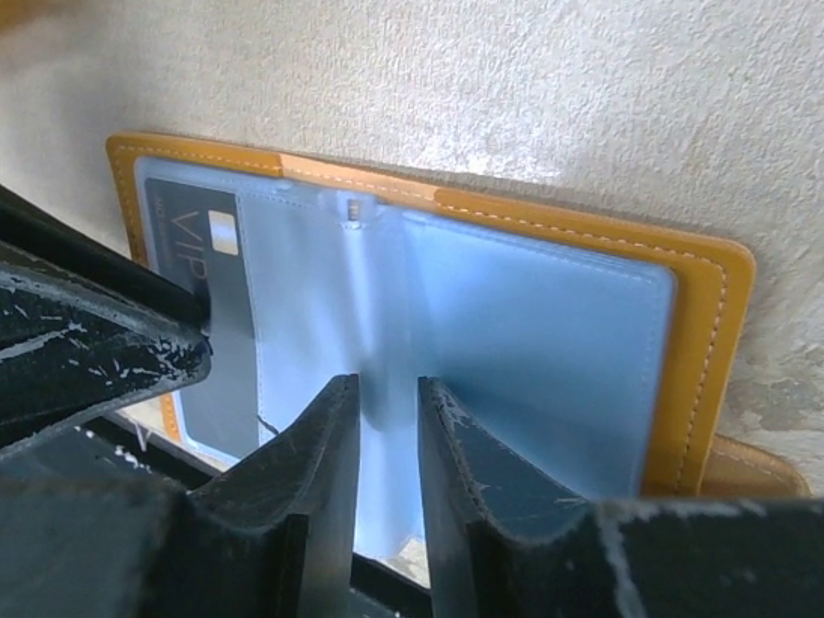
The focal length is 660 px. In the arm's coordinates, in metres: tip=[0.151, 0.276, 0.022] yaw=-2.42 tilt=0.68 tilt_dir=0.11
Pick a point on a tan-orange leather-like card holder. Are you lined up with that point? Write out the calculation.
Tan-orange leather-like card holder: pixel (698, 461)
Spot straight below the gripper: (401, 387)
Gap right in the picture ≈ 0.064 m
Gap up in the picture ≈ 0.004 m
Picture right, in the arm's axes = (cos(yaw), sin(yaw)) = (cos(-2.42), sin(-2.42)) = (-0.751, -0.661)
Picture up, in the arm's axes = (-sin(yaw), cos(yaw)) = (0.661, -0.751)
Move = gap right × picture right + gap up × picture up = 0.064 × (-0.751, -0.661) + 0.004 × (0.661, -0.751) = (-0.045, -0.045) m
New position = tip + move = (0.151, 0.276) + (-0.045, -0.045) = (0.106, 0.231) m
Distance to move = √((-0.045)² + (-0.045)²) = 0.064 m
Lined up (within 0.02 m)? 0.064 ≥ 0.02, so no
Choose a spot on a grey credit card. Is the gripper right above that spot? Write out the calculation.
Grey credit card: pixel (192, 226)
Spot straight below the gripper: (401, 387)
Gap right in the picture ≈ -0.063 m
Gap up in the picture ≈ 0.028 m
Picture right, in the arm's axes = (cos(yaw), sin(yaw)) = (cos(-2.42), sin(-2.42)) = (-0.751, -0.661)
Picture up, in the arm's axes = (-sin(yaw), cos(yaw)) = (0.661, -0.751)
Move = gap right × picture right + gap up × picture up = -0.063 × (-0.751, -0.661) + 0.028 × (0.661, -0.751) = (0.066, 0.021) m
New position = tip + move = (0.151, 0.276) + (0.066, 0.021) = (0.217, 0.297) m
Distance to move = √(0.066² + 0.021²) = 0.069 m
Lined up (within 0.02 m)? 0.069 ≥ 0.02, so no
